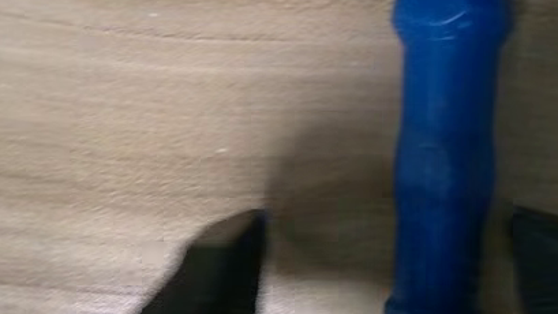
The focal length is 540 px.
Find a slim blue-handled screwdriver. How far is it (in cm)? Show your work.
Position in the image: (448, 94)
Opposite edges: (396, 174), (494, 177)
Size in pixels = sqrt((494 - 396)^2 + (177 - 174)^2) = 98 px
Real size: about 1.7 cm
Depth = focal length * real size / size in pixels = 540 * 1.7 / 98 = 9.4 cm
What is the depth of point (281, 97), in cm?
10.4
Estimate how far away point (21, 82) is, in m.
0.106
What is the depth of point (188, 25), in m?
0.104
